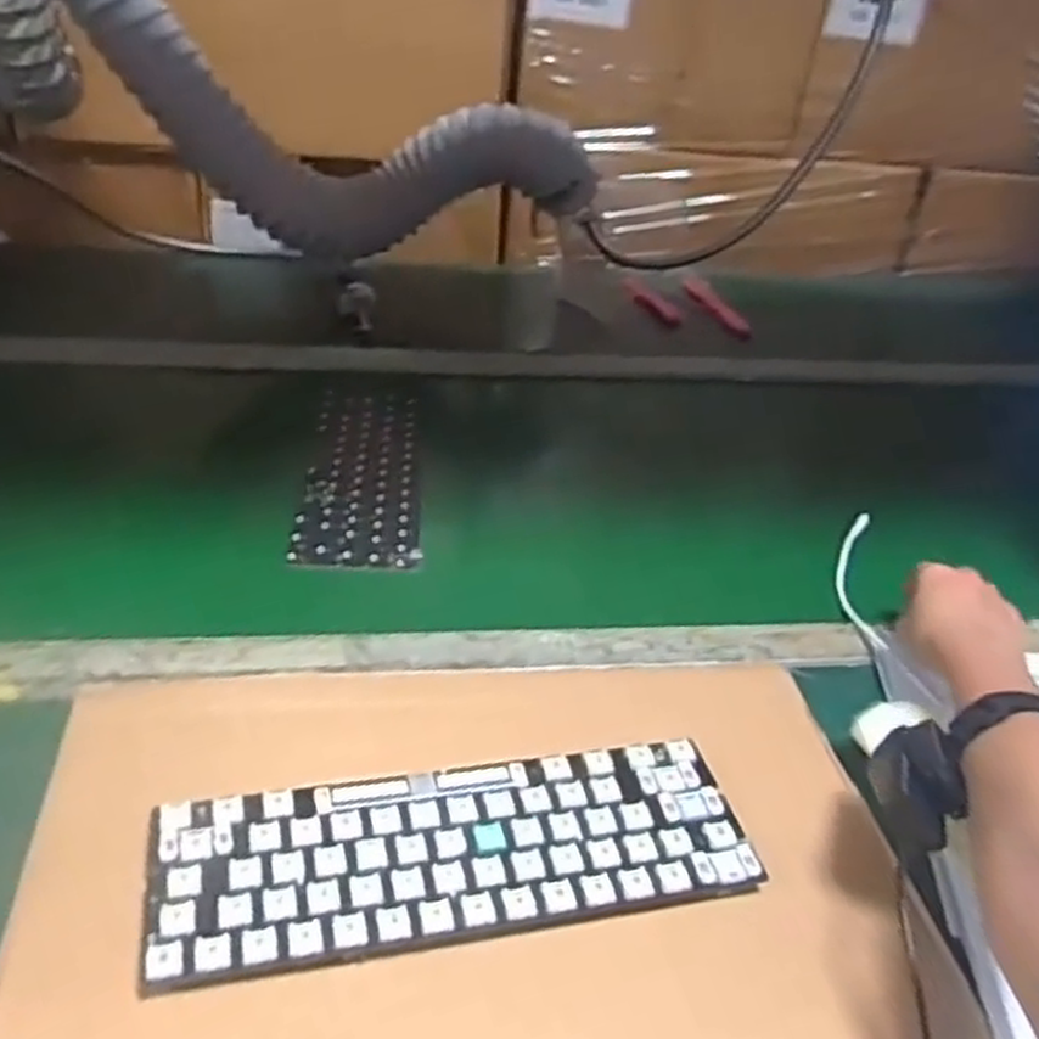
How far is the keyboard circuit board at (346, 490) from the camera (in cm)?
79.9
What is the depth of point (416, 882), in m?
0.462
